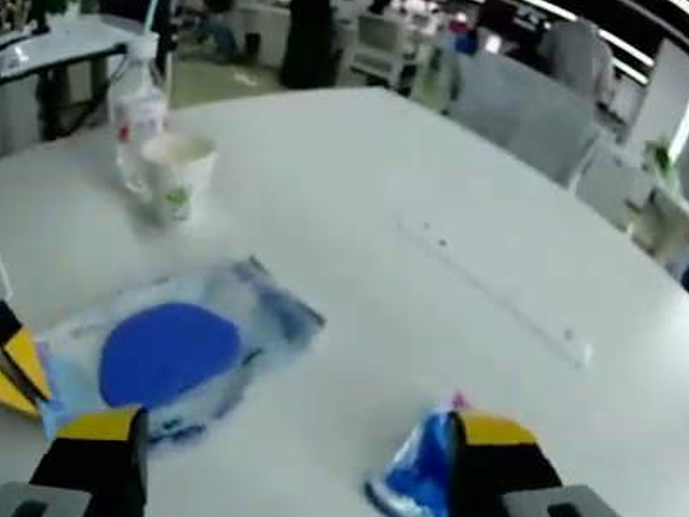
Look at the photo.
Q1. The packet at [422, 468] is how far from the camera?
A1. 0.208m

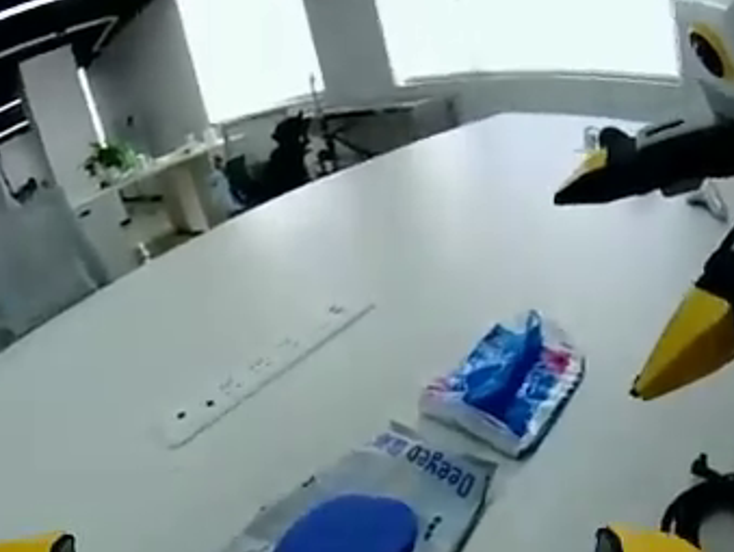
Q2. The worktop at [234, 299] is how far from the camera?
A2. 0.655m

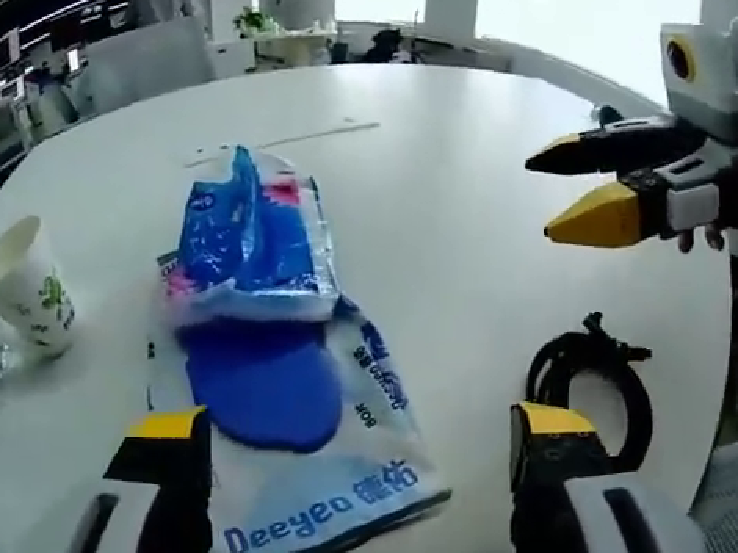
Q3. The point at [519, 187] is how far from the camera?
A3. 0.364m

